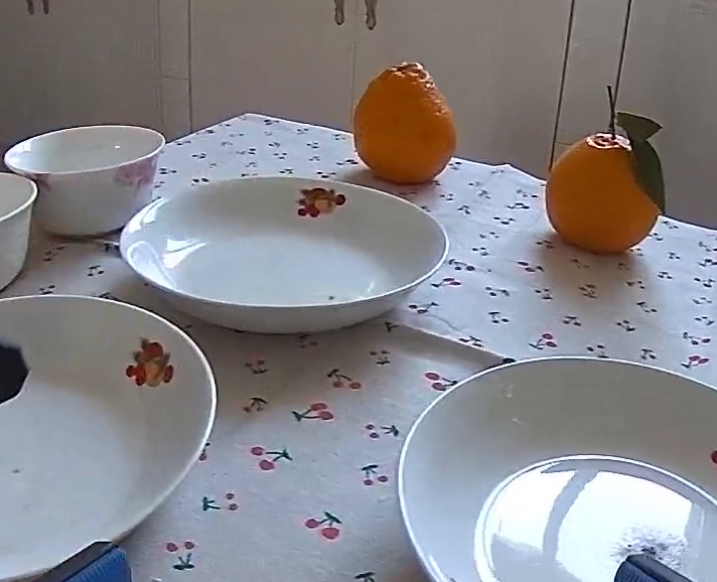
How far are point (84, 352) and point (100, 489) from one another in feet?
0.269

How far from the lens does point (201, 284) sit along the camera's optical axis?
0.422 metres

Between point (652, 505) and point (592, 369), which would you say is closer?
point (652, 505)

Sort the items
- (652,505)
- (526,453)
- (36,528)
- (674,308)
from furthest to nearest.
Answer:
(674,308) > (526,453) > (652,505) > (36,528)

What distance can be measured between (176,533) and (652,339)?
0.281 meters

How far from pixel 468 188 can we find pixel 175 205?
240 mm

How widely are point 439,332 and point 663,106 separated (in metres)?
0.849

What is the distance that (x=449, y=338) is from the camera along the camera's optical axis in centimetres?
38.7

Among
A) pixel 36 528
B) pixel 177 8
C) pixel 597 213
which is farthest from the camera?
pixel 177 8

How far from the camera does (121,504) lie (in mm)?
261

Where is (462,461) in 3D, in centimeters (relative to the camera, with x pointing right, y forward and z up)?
(3.9, 27.6, -6.4)

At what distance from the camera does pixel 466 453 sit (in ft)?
0.918

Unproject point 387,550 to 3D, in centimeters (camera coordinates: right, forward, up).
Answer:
(1.0, 25.8, -9.3)

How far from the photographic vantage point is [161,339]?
12.60 inches

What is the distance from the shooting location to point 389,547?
0.851 feet

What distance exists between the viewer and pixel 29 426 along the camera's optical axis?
0.973 ft

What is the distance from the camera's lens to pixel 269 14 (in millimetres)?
1319

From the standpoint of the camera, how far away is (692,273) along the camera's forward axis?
19.24 inches

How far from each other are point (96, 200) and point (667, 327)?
354mm

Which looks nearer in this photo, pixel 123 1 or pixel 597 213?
pixel 597 213

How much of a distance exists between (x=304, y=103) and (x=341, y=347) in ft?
3.500

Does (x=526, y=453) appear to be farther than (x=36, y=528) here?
Yes

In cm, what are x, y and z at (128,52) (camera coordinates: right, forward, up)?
(-49.2, 151.4, 52.2)
